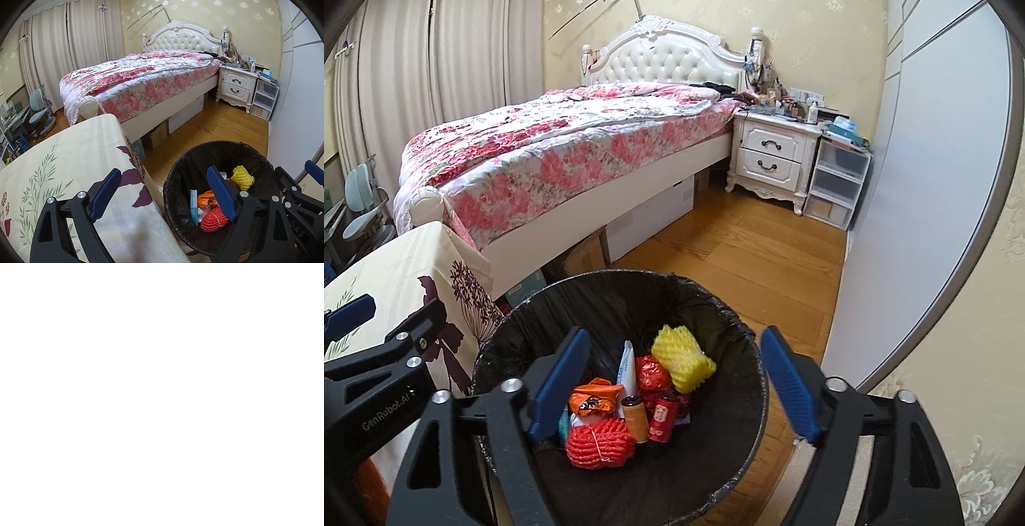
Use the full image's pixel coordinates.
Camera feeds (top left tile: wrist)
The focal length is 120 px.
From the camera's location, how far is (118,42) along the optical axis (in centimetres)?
231.5

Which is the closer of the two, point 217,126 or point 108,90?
point 108,90

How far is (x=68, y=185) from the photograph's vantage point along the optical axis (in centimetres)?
14.9

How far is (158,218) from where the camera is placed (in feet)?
0.413

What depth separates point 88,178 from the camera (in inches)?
6.42

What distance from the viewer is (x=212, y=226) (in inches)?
7.99

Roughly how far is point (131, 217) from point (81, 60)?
3024 millimetres

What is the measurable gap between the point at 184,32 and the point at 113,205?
97.26 inches

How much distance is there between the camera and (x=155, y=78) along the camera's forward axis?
70.7 centimetres

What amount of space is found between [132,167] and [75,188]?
10.3 centimetres

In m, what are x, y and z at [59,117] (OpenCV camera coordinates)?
(-2.050, -0.367, 1.828)

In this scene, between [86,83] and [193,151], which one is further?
[86,83]

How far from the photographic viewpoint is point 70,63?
1721mm

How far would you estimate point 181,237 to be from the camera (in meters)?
0.144

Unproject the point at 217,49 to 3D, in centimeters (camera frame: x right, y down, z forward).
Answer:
(86.3, -138.0, 146.9)

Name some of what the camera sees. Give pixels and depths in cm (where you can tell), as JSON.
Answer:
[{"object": "cloth-covered table", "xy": [71, 158], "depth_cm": 19.6}, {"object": "desk chair", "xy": [38, 113]}, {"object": "yellow foam net", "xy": [243, 177]}, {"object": "floral quilt", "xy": [142, 81], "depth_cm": 65.0}, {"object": "white nightstand", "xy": [236, 85], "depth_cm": 133.5}, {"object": "black liner", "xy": [178, 194], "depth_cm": 23.7}]

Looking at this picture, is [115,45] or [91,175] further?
[115,45]

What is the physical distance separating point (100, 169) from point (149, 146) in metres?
0.868
